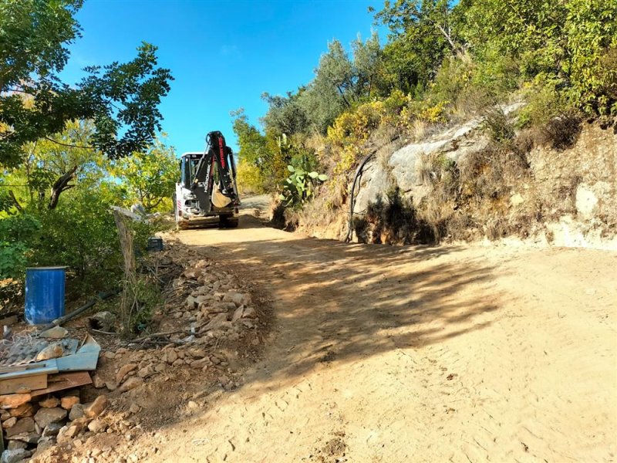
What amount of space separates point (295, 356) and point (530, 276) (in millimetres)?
4074

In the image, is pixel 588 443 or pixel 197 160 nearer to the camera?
pixel 588 443

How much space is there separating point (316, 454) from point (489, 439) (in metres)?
1.27

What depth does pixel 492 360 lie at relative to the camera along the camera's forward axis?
3773 mm

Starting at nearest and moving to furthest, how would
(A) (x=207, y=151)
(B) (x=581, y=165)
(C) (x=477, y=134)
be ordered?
(B) (x=581, y=165)
(C) (x=477, y=134)
(A) (x=207, y=151)

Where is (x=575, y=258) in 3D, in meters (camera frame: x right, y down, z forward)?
(4.61, 0.46, 6.42)

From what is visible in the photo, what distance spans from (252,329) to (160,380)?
1.30m

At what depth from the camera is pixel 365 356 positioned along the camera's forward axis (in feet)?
13.5

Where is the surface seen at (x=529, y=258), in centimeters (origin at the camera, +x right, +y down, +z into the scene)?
(401, 50, 676)

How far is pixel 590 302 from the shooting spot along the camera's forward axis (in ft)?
15.7

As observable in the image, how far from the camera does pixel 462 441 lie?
2727 millimetres

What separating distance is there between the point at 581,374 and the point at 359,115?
12.1 meters

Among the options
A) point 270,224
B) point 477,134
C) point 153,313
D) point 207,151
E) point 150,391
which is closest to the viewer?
point 150,391

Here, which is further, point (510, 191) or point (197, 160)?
point (197, 160)

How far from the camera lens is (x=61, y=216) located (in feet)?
20.3

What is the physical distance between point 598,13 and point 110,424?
1032 centimetres

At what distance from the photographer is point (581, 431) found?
8.86ft

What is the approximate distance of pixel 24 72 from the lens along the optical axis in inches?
256

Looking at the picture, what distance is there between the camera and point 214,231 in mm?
14594

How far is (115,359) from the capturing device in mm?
4027

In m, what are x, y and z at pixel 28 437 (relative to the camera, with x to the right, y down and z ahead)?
(-2.52, 1.85, 3.34)

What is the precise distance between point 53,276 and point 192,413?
323 centimetres

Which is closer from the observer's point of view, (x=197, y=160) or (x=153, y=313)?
(x=153, y=313)
